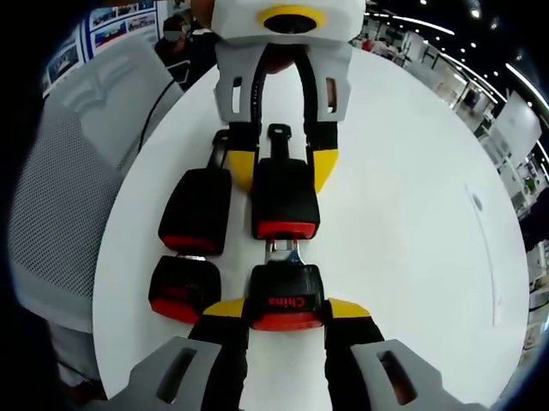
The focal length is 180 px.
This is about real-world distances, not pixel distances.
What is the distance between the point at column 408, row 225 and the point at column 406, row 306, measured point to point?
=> It comes to 9.5 centimetres.
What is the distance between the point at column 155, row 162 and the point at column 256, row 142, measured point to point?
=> It comes to 15.4 centimetres.
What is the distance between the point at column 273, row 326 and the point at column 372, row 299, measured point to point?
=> It comes to 9.7 centimetres.
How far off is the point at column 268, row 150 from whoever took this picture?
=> About 20.8 centimetres.
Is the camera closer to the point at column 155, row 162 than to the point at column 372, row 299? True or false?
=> False
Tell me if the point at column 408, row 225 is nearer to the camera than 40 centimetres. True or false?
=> True
